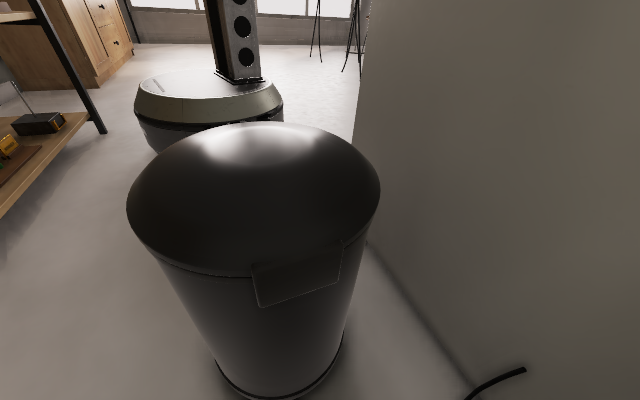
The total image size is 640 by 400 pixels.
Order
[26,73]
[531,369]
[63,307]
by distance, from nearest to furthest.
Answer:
[531,369] < [63,307] < [26,73]

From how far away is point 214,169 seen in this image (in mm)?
205

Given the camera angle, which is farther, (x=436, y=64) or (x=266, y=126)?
(x=436, y=64)

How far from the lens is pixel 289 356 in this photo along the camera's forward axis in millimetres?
280

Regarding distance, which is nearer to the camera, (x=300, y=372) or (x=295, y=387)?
(x=300, y=372)

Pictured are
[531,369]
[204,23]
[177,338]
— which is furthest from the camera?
[204,23]

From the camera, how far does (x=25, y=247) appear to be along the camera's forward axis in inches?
23.38

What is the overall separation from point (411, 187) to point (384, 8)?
1.068 feet

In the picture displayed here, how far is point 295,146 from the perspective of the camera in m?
0.242

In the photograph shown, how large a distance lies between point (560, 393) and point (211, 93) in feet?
3.380

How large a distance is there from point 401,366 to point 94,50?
2452mm

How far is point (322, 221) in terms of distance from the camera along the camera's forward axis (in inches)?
7.23

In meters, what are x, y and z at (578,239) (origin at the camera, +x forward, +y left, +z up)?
(0.245, -0.263, -0.040)

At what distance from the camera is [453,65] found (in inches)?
13.05

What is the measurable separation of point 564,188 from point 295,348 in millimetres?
333

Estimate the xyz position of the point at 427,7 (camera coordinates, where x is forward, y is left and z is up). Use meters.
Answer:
(0.351, -0.157, 0.281)

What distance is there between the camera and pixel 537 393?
0.315m

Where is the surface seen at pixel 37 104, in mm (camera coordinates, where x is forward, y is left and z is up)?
(1341, 1577, 533)

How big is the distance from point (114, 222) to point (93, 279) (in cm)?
19.3

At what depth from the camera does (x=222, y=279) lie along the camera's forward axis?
17.2cm

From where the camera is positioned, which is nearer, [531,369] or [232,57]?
[531,369]

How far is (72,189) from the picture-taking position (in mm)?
778

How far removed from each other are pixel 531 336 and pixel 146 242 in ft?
1.452
